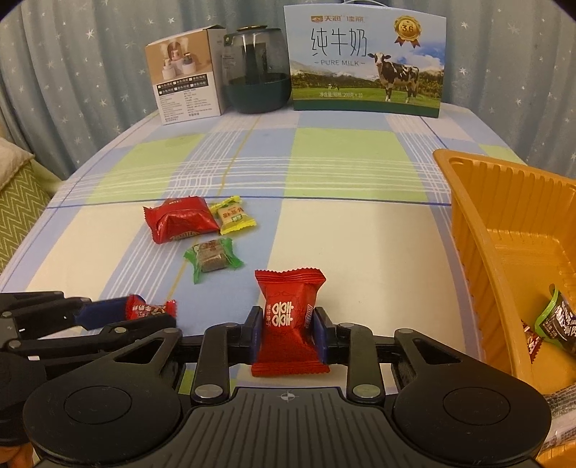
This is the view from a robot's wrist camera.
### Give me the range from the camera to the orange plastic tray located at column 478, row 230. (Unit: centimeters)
I'd say 12.6 centimeters.

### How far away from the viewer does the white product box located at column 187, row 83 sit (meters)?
Approximately 0.415 meters.

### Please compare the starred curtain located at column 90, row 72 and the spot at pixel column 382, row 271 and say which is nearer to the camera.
I'd say the spot at pixel column 382, row 271.

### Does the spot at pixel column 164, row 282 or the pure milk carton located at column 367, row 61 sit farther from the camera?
It would be the pure milk carton located at column 367, row 61.

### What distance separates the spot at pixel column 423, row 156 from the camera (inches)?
Looks like 11.9 inches.

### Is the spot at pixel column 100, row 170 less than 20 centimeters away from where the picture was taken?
nope

